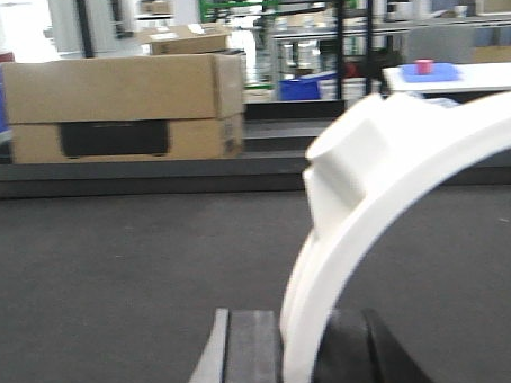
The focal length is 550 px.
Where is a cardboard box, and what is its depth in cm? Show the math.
Location: (142, 107)
Edges: (7, 113), (242, 105)
Span in the image = sqrt((242 - 7)^2 + (113 - 105)^2) = 235 px
Actual span: about 50.0 cm
Depth = focal length * actual span / span in the image = 550 * 50.0 / 235 = 117.0 cm
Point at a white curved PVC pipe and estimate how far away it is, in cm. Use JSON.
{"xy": [392, 149], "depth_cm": 9.0}
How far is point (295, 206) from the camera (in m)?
1.115
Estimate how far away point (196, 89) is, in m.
1.154
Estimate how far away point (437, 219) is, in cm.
102.4
